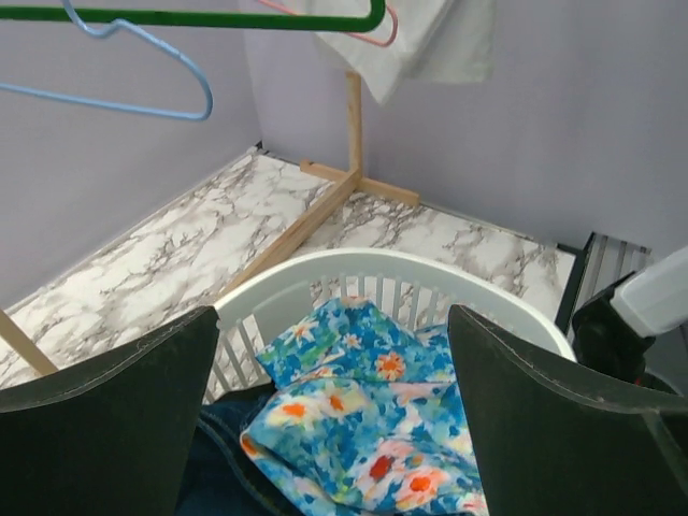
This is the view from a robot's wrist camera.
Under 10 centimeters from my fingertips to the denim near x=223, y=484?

No

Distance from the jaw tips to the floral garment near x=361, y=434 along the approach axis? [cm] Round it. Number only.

3

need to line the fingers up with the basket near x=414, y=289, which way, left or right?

right

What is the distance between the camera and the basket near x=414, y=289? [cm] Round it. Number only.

49

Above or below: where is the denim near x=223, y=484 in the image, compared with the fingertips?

Below

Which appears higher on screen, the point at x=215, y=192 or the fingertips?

The point at x=215, y=192

